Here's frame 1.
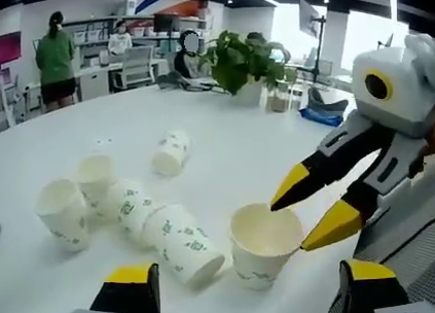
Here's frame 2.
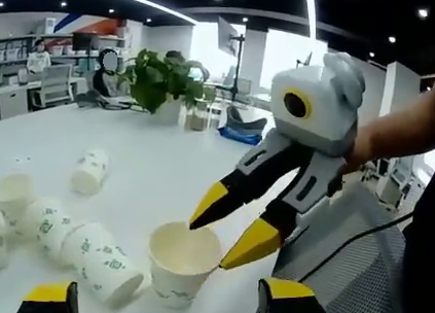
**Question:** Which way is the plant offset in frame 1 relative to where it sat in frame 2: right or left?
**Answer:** Right.

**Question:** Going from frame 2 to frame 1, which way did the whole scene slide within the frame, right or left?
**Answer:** Right.

